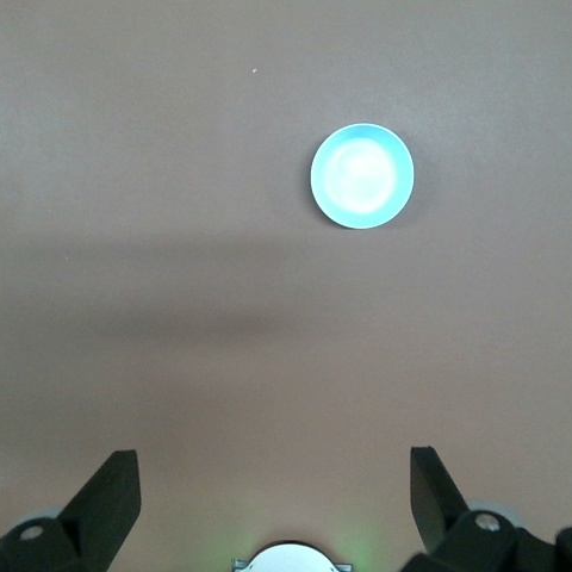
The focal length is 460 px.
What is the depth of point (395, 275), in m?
0.603
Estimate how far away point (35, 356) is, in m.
0.646
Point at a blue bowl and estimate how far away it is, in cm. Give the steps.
Pixel: (362, 169)
Endpoints: (362, 124), (362, 228)
Apparent size = 228 − 124 = 104 px
Actual size ≈ 12.2 cm
Depth = focal length × actual size / apparent size = 460 × 12.2 / 104 = 54.0 cm
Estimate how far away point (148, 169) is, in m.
0.581
